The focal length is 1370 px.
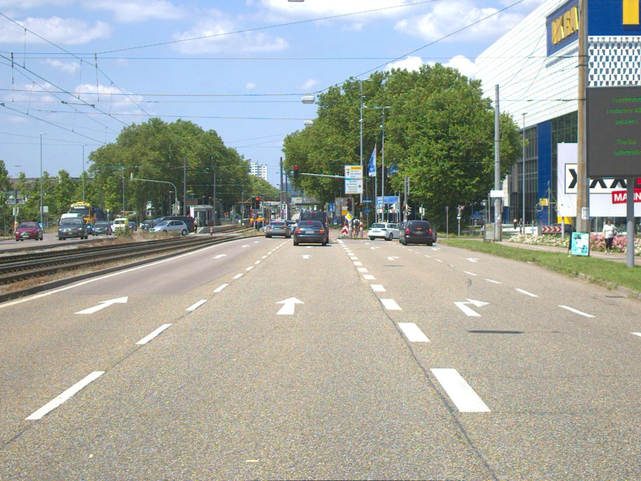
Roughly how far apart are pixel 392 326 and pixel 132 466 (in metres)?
10.7

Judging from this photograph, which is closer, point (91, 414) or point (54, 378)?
point (91, 414)

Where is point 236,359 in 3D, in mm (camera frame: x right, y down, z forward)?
(-884, 1247, 14521)

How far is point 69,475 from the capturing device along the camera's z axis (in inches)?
319

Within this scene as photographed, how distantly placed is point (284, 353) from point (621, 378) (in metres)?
3.86

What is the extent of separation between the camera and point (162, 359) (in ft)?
47.2

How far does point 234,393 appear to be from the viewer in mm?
11691

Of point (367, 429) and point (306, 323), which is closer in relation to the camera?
point (367, 429)

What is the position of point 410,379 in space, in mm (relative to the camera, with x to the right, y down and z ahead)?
(830, 1281, 12706)

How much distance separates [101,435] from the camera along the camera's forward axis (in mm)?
9543

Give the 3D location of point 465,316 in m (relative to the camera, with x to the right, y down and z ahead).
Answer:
(2.19, 1.14, 20.71)

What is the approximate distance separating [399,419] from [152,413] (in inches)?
75.0

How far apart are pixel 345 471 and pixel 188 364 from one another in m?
6.01

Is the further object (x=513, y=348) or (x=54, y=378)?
(x=513, y=348)

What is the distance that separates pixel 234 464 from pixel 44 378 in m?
4.70

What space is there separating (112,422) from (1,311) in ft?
39.7

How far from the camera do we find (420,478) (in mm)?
7931

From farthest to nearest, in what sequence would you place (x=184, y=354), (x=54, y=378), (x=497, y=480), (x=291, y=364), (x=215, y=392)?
(x=184, y=354), (x=291, y=364), (x=54, y=378), (x=215, y=392), (x=497, y=480)

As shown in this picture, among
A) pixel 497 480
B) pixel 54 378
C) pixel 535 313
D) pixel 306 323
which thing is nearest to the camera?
pixel 497 480

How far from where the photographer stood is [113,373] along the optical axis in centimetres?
1297

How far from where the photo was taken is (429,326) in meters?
18.9

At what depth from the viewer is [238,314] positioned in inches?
834

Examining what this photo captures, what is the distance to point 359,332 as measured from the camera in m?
17.8
